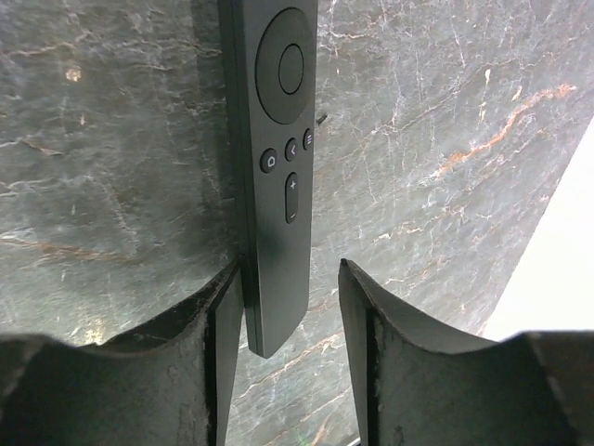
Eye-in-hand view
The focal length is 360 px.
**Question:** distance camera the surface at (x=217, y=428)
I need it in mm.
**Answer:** Roughly 100 mm from the viewpoint.

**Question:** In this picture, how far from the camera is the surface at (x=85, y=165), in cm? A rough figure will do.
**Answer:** Looks like 10 cm.

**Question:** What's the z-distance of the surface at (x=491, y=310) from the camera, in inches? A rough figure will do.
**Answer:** Roughly 17 in from the viewpoint.

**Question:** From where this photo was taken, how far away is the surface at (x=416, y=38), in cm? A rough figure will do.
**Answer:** Its depth is about 16 cm.

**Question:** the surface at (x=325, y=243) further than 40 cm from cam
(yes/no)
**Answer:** no

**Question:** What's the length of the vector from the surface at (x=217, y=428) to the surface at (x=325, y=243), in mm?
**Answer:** Estimated: 101 mm.

